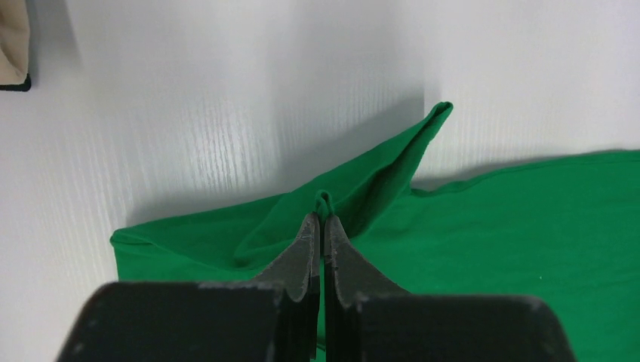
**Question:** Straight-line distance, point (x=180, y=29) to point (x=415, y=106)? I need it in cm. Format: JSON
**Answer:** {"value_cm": 16.3}

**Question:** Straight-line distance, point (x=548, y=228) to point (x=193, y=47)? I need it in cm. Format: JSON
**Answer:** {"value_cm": 30.7}

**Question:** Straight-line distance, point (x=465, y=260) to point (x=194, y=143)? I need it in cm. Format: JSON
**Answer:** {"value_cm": 22.7}

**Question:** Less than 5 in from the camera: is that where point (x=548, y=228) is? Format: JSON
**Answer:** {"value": false}

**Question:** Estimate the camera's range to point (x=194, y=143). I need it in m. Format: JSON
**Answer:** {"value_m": 0.218}

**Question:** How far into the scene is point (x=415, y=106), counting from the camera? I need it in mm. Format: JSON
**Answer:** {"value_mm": 233}

